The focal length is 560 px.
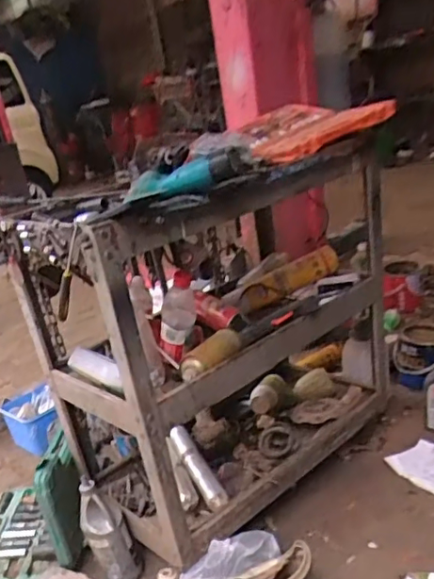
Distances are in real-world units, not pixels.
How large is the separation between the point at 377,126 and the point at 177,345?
23.60 inches

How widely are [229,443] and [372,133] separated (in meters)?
0.718

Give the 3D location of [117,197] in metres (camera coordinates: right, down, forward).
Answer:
(-0.169, -0.148, 0.976)

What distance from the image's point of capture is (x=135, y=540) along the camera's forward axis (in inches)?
41.84

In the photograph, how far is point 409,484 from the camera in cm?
125.0

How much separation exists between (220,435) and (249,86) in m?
1.012

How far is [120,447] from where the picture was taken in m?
1.326

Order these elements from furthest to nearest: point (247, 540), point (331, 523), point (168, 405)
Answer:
point (331, 523), point (247, 540), point (168, 405)

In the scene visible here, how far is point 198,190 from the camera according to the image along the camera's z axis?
829 millimetres

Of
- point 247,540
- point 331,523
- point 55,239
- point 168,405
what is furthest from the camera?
point 331,523

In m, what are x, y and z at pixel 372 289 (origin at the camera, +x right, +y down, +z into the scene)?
(0.341, 0.007, 1.276)

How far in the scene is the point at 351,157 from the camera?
1.204m

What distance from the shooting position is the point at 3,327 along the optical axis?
2389mm

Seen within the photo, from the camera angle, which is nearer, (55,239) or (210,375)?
(55,239)

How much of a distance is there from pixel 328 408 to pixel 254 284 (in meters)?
0.361

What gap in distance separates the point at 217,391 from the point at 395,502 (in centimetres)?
52.2

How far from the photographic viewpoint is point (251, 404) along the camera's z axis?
4.551 ft

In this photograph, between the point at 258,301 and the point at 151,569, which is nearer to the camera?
the point at 151,569

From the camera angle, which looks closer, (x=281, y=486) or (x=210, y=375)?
(x=210, y=375)

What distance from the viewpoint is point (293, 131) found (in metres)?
1.250

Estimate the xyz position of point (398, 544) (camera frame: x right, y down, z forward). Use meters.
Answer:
(0.367, 0.512, 1.082)

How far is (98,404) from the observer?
94.5cm

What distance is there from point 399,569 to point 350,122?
877mm
